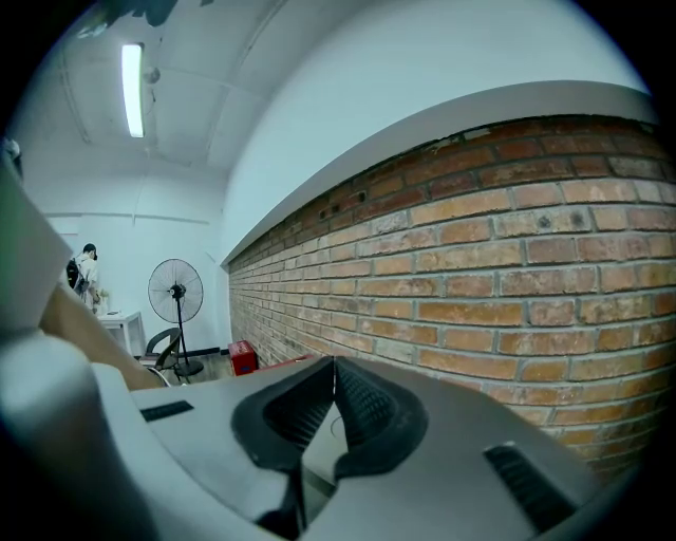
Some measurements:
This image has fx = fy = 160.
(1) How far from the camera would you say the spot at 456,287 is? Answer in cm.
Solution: 29.4cm
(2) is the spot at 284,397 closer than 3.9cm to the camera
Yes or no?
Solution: no
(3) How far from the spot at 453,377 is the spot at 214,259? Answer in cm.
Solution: 279.1cm
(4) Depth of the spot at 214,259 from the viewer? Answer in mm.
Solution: 2046mm
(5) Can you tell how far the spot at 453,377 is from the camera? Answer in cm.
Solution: 27.5cm
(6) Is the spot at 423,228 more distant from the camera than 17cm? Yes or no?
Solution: yes
